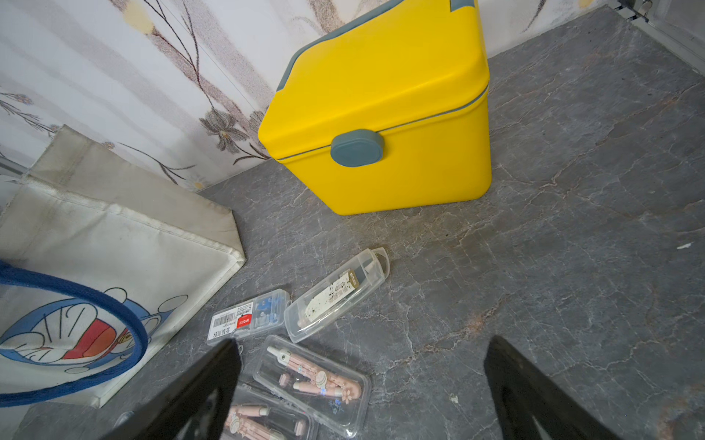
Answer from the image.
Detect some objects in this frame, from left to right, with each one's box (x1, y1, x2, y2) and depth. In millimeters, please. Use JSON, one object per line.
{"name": "white Doraemon bag", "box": [0, 127, 245, 406], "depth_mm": 263}
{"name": "clear plastic tray", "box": [206, 289, 290, 346], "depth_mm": 317}
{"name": "clear plastic tray", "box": [220, 385, 318, 440], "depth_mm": 267}
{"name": "clear plastic tray", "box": [254, 335, 371, 438], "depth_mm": 236}
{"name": "yellow storage box", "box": [259, 0, 491, 215], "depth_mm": 184}
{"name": "clear plastic tray", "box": [284, 247, 390, 343], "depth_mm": 276}

